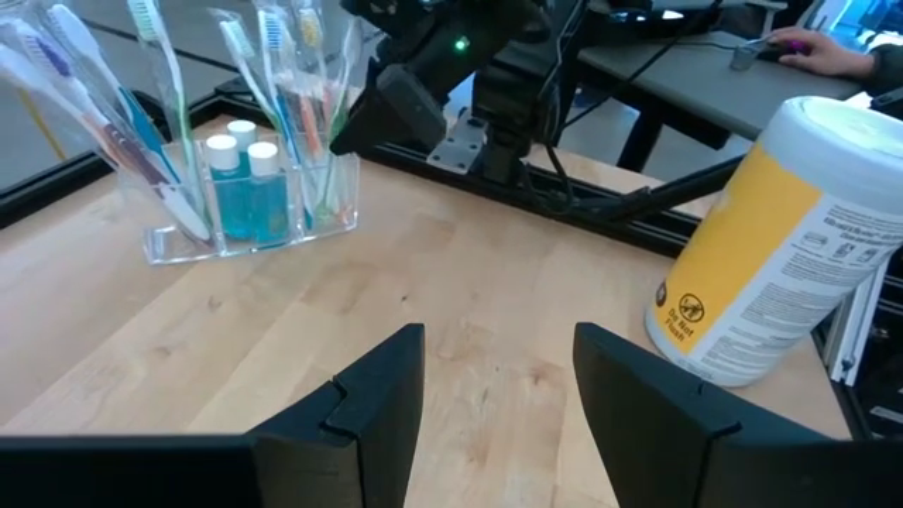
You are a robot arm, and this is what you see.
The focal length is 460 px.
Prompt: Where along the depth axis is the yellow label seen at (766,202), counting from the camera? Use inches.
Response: Approximately 11.8 inches

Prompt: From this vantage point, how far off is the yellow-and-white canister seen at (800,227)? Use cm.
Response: Approximately 28.7 centimeters

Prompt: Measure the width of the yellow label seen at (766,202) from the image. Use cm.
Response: Approximately 5.7 centimeters

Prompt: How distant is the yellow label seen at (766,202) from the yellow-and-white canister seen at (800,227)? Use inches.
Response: Approximately 1.0 inches

